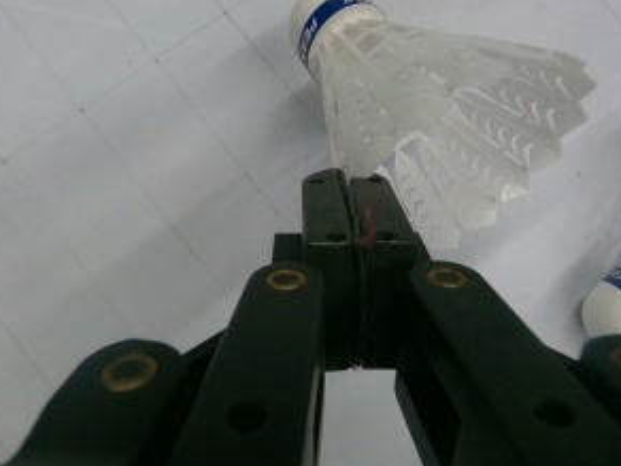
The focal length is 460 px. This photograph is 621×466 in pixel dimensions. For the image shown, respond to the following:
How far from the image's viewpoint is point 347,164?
4.74 inches

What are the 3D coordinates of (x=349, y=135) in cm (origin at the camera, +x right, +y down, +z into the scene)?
(1.0, -2.5, 12.0)

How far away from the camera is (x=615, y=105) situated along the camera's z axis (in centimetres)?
17.1

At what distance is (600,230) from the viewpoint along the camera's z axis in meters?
0.163

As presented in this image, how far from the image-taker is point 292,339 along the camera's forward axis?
6.6cm

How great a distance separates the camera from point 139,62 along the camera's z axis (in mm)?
159

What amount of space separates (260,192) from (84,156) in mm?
59

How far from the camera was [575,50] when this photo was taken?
17.3 centimetres

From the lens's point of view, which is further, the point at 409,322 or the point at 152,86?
the point at 152,86

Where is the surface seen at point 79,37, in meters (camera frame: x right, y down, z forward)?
(-0.079, -0.067, 0.159)

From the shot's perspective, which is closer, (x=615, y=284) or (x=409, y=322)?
(x=409, y=322)

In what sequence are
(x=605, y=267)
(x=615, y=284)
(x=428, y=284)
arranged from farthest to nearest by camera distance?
1. (x=605, y=267)
2. (x=615, y=284)
3. (x=428, y=284)

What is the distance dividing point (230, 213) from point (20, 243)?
67mm

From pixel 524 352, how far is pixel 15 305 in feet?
0.480

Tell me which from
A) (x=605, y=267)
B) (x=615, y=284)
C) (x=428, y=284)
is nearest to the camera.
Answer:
(x=428, y=284)

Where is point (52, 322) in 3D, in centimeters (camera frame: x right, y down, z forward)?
(-8.0, 2.8, 14.4)

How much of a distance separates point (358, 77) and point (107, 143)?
8.8 centimetres

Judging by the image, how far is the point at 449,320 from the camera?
69 mm

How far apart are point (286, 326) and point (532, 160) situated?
0.096 m

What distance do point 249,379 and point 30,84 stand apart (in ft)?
0.480

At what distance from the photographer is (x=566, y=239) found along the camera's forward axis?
0.529 ft

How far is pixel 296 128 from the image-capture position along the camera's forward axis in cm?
16.0

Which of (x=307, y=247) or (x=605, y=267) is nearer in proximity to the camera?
(x=307, y=247)
